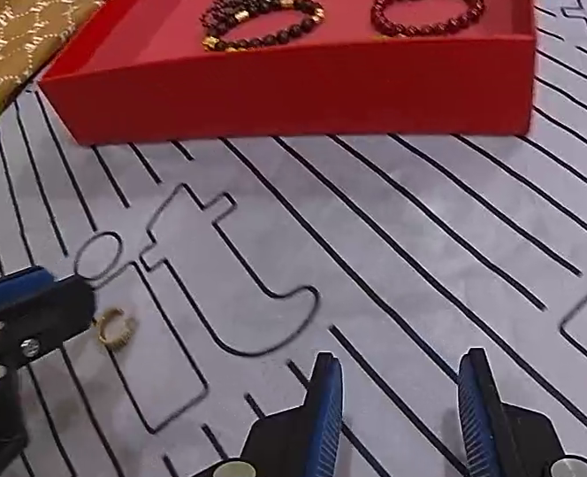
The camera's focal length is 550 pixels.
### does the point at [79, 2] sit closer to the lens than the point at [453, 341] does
Nope.

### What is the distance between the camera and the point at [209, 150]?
0.26 meters.

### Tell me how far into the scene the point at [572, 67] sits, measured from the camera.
0.23 meters.

